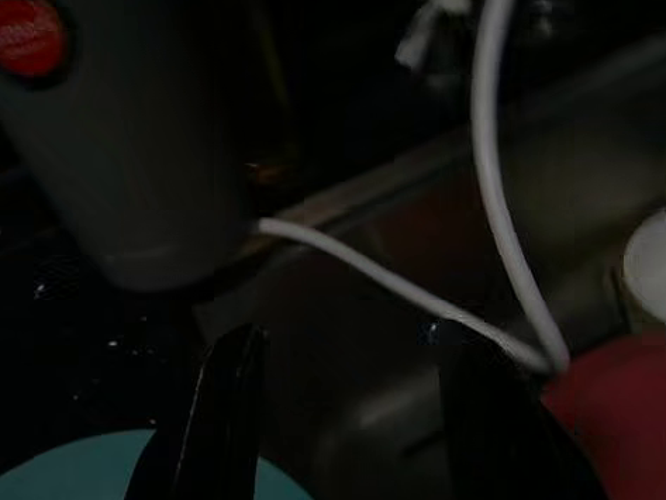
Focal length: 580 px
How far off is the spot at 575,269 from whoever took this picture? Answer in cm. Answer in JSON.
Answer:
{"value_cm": 50.9}
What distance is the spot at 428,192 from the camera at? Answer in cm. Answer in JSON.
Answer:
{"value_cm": 41.6}
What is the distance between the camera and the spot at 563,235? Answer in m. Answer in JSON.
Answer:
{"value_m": 0.485}
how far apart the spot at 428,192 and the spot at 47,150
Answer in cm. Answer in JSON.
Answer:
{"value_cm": 24.9}
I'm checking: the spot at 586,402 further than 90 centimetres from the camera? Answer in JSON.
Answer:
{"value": false}
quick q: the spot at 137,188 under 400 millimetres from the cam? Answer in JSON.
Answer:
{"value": true}
